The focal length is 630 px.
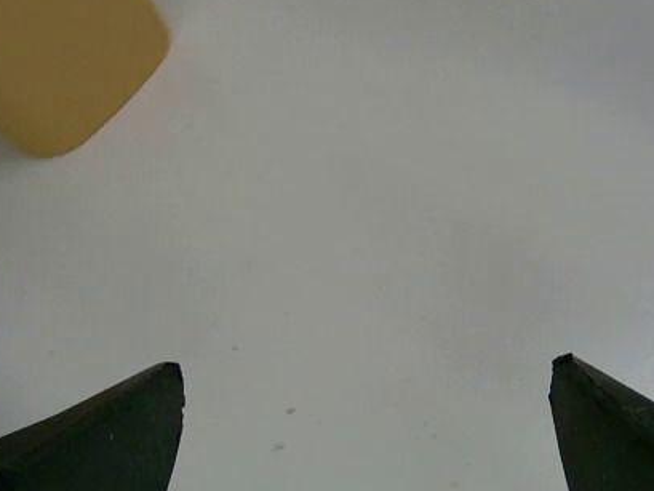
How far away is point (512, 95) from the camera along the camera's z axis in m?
0.535

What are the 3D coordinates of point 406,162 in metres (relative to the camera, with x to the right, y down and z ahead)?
(0.068, -0.069, 0.532)

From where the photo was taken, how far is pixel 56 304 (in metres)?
0.563

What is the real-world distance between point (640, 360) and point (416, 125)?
265mm

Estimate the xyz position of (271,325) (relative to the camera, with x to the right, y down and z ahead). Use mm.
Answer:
(-43, 63, 496)

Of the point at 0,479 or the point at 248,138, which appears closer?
the point at 0,479

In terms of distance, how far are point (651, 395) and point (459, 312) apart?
142 millimetres

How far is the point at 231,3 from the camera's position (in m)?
0.684

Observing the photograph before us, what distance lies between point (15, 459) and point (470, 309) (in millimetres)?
394

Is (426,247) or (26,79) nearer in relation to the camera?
(426,247)

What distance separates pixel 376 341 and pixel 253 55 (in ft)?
1.075

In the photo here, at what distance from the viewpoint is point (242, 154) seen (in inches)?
22.97

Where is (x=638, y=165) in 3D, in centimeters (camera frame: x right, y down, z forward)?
(24.1, -6.2, 47.2)

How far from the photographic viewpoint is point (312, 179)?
0.549 metres

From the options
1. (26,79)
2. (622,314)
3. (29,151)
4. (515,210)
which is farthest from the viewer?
(29,151)

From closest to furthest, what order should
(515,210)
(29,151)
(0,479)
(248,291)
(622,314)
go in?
(0,479)
(622,314)
(515,210)
(248,291)
(29,151)

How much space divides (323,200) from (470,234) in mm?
128

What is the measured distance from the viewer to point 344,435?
0.439 meters

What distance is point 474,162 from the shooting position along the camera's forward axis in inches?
20.22

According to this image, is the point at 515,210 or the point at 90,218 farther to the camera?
the point at 90,218

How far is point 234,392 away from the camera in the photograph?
1.568 feet

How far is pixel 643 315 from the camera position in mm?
418

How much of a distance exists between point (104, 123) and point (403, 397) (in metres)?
0.409
